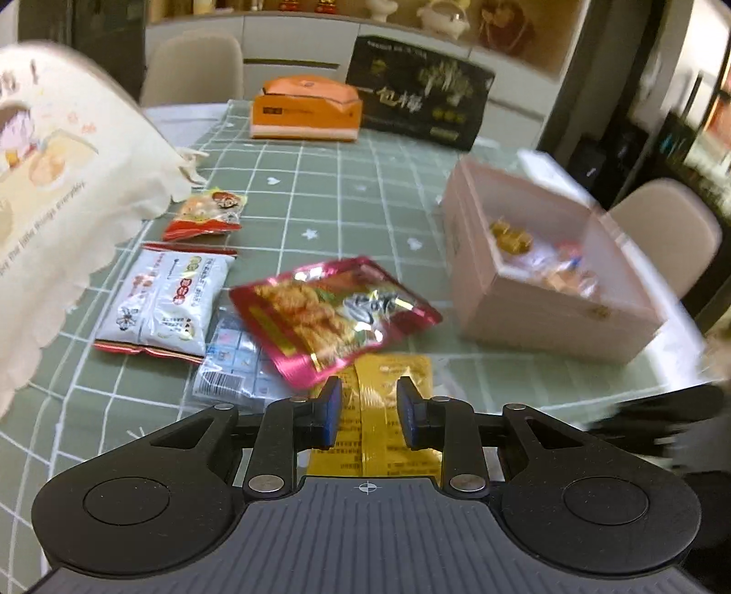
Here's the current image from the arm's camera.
Query: What is the direct line distance between the green checked tablecloth seen at [338, 192] and the orange box seen at [306, 109]?
Result: 15.7 centimetres
Query: State how much farther from the camera the orange box seen at [306, 109] is than the white packet seen at [165, 301].
Result: 20.1 centimetres
Query: please estimate depth for the green checked tablecloth seen at [338, 192]
Result: 35.4 centimetres
Query: Tell me the depth offset from the pink open box seen at [539, 292] to the black box seen at [421, 92].
Result: 26.2 centimetres
Query: How much extra distance from the camera does the small red packet seen at [205, 217] have compared with pixel [372, 380]?
Result: 8.3 centimetres
